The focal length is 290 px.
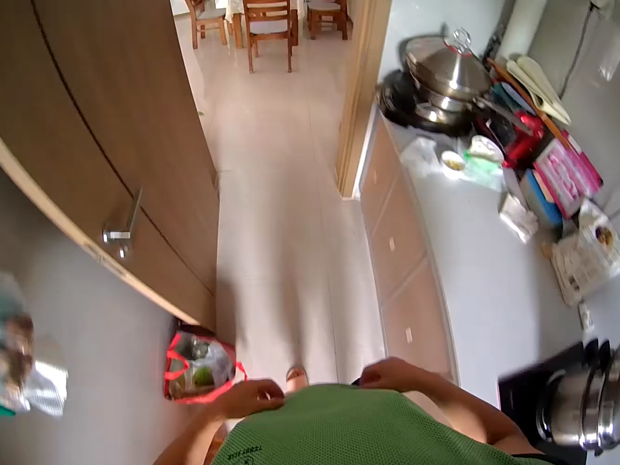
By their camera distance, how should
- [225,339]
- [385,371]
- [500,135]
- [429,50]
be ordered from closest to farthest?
[385,371], [429,50], [500,135], [225,339]

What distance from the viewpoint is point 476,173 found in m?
0.858

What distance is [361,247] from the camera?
5.338 ft

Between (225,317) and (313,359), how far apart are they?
1.618 ft

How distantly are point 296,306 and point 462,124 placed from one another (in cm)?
113.1

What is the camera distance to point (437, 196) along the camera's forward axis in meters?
0.816

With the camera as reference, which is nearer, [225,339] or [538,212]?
[538,212]

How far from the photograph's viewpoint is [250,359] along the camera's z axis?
50.34 inches

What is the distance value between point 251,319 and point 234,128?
145.4 centimetres

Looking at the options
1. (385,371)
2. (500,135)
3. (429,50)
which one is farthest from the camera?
(500,135)

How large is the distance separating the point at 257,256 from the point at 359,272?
1.846 ft

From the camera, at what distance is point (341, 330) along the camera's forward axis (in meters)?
1.385

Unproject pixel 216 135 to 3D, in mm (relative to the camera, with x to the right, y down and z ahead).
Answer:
(-716, -734, 2016)

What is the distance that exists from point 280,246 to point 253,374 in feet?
2.310

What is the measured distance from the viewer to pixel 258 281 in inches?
57.21

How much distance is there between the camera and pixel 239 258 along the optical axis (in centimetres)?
151.5

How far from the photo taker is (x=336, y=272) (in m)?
1.513

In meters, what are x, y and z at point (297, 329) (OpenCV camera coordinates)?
(-0.062, 0.482, 1.365)

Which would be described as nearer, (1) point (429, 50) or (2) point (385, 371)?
(2) point (385, 371)

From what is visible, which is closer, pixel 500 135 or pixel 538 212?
pixel 538 212

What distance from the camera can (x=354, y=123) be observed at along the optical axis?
50.96 inches

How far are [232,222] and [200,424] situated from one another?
1366 mm

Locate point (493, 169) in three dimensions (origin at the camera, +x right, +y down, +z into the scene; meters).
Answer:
(0.674, -0.223, 0.877)
